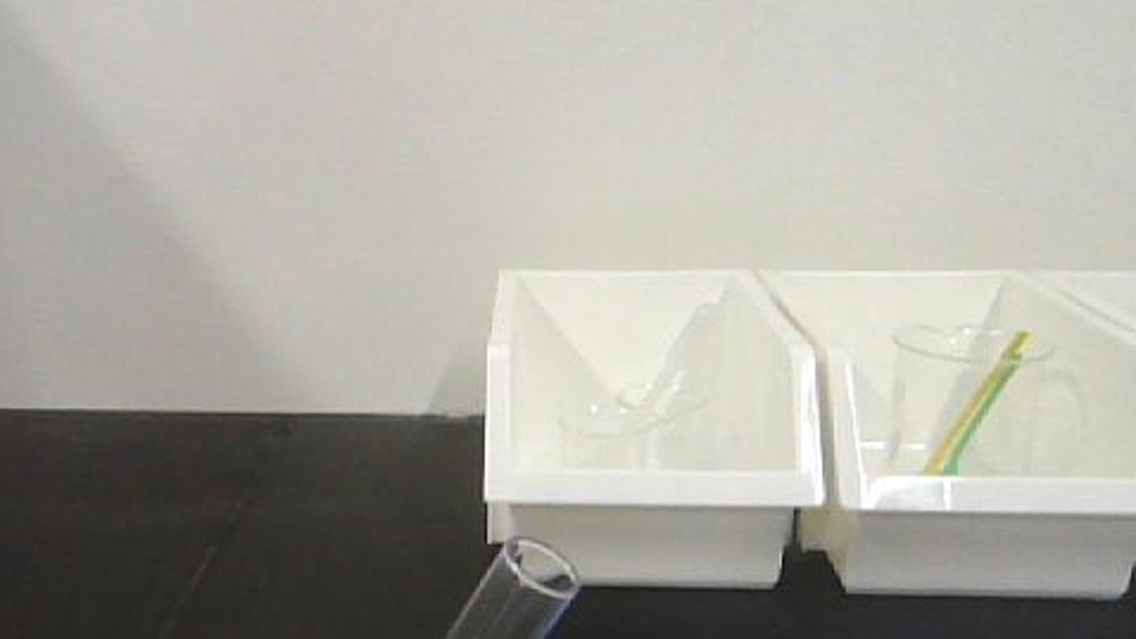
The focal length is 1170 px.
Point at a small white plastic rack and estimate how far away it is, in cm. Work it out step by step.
Pixel: (695, 497)
Opposite edges: (486, 428), (818, 428)
Size in pixels = 818 - 486 = 332 px
True size: about 15.2 cm
Depth = focal length * true size / size in pixels = 1170 * 15.2 / 332 = 53.6 cm
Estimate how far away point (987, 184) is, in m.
0.74
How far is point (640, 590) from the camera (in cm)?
56.7
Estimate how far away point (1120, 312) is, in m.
0.62
